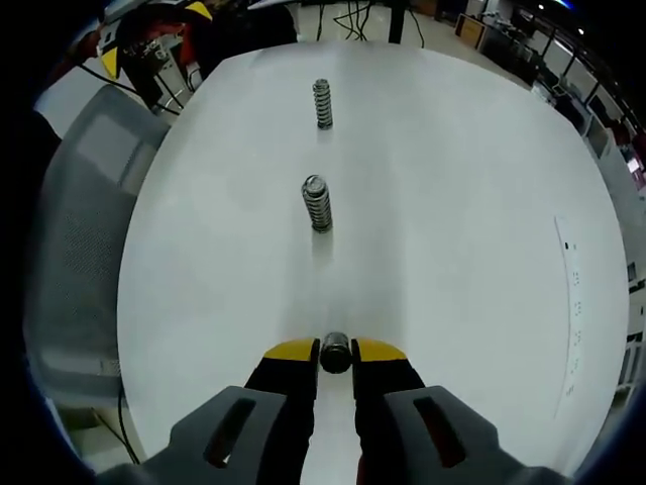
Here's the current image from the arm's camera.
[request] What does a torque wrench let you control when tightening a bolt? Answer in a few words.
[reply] How much turning force is applied
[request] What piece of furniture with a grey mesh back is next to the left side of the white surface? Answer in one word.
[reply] Chair
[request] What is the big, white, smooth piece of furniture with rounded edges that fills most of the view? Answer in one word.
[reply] Table
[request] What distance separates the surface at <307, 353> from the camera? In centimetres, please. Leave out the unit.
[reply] 8.9
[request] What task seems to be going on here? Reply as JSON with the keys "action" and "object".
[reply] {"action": "gripping", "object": "small dark metal cylindrical part"}
